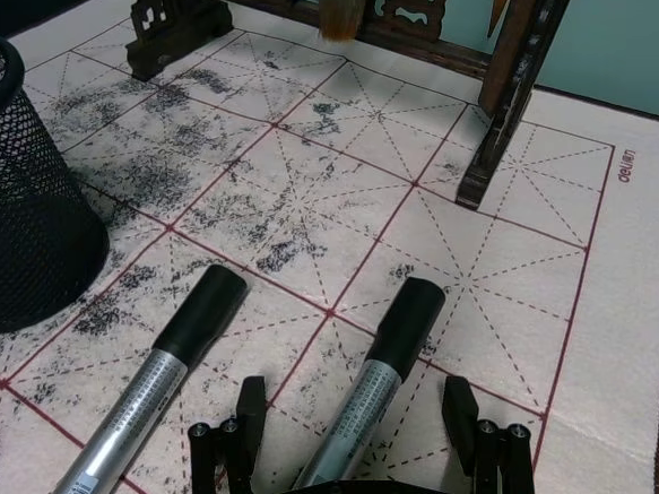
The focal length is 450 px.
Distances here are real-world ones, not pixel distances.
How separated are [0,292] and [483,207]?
0.772 ft

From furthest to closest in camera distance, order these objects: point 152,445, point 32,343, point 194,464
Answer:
point 32,343, point 152,445, point 194,464

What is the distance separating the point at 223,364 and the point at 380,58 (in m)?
0.267

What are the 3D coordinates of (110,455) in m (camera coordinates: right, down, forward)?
(-0.077, 0.074, 0.156)

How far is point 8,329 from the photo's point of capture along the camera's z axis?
197 mm

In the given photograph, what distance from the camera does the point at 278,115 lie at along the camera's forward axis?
298 millimetres

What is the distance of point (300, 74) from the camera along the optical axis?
0.330 metres

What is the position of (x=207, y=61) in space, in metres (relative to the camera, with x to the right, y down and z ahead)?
(-0.093, -0.142, 0.341)

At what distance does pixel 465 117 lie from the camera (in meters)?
0.304

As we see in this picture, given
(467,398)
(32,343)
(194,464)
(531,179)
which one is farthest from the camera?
(531,179)

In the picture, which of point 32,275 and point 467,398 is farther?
point 32,275

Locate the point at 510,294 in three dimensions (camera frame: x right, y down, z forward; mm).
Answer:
(87, 23, 213)

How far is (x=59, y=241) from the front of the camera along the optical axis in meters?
0.192

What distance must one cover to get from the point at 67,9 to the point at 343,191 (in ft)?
1.063

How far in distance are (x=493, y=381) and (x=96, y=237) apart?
19.5 cm

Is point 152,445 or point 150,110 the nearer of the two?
point 152,445

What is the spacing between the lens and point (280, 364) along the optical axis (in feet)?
0.627

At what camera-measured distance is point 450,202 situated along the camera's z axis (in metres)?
0.252

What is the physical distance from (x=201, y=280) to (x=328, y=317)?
5.9 cm

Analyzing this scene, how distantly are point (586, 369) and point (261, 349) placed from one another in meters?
0.140

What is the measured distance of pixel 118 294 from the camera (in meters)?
0.212

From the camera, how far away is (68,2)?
39.6cm

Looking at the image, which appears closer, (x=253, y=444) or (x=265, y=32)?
(x=253, y=444)
